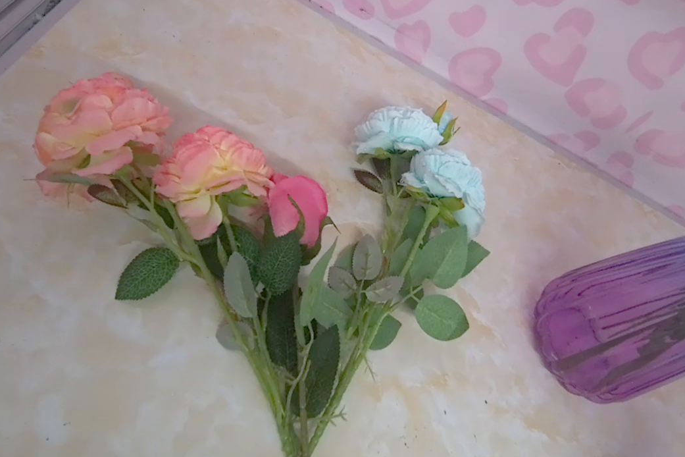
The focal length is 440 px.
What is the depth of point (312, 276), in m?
0.29
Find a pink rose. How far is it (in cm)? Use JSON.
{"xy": [215, 163], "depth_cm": 27.8}
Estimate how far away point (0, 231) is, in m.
0.27
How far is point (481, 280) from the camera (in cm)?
39.3
